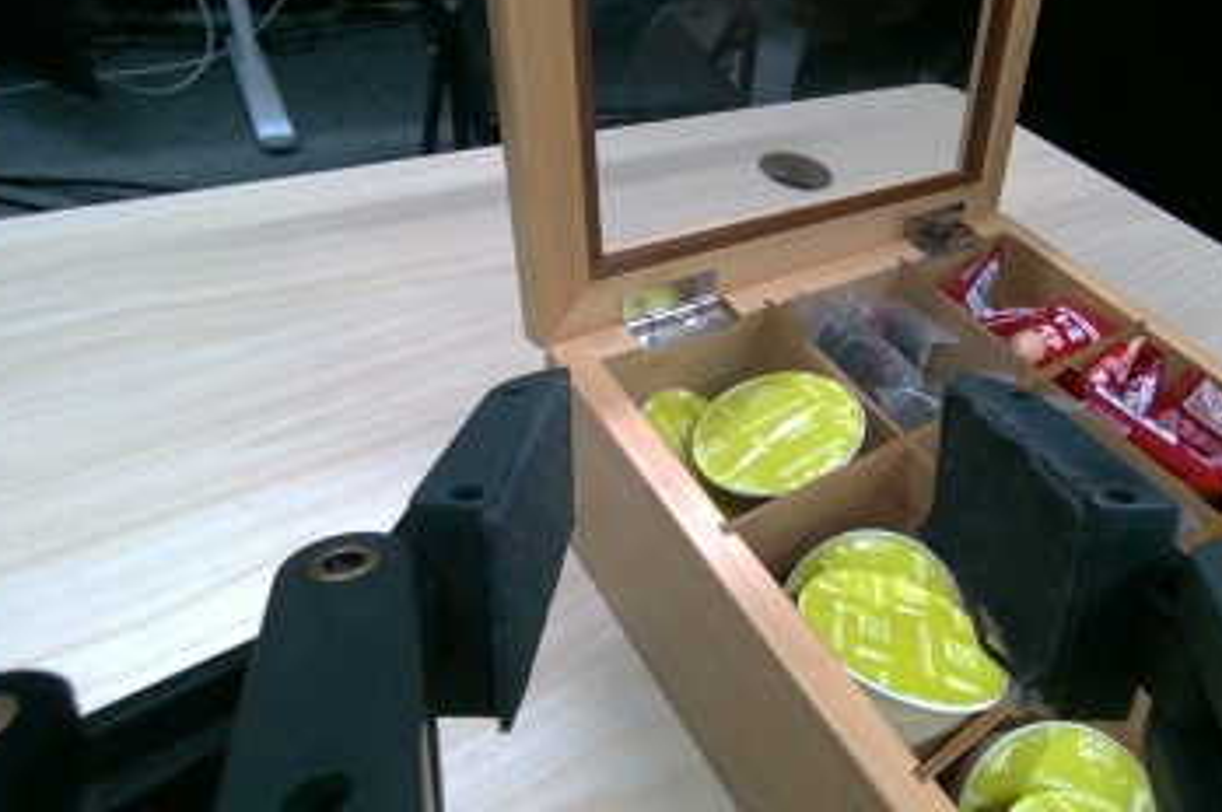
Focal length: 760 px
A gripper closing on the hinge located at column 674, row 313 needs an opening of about 2 cm.
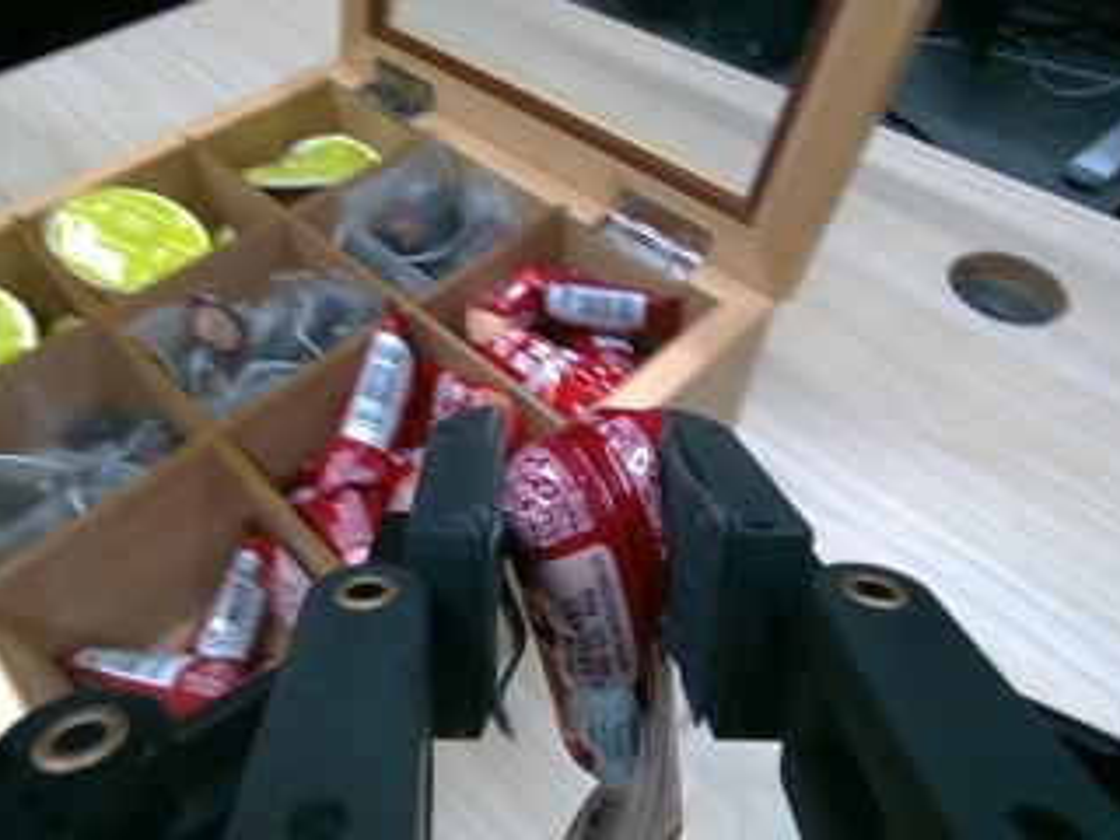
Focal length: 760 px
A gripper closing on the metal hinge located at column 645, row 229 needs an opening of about 2 cm.
